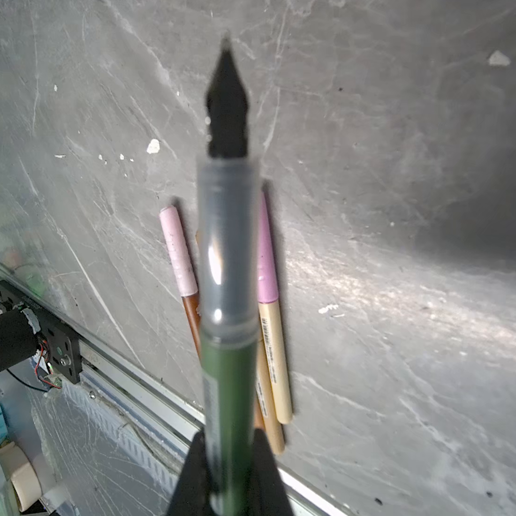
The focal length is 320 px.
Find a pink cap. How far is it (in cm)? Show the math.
Position in the image: (172, 227)
Edge pixels: (167, 207), (189, 295)
Apparent size = √((189 − 167)² + (295 − 207)²) = 91 px
Real size ≈ 5.8 cm
Distance = focal length × real size ÷ apparent size = 320 × 5.8 ÷ 91 = 20.4 cm
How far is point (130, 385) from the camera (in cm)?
32.5
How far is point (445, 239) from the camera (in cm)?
13.0
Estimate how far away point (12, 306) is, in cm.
44.8
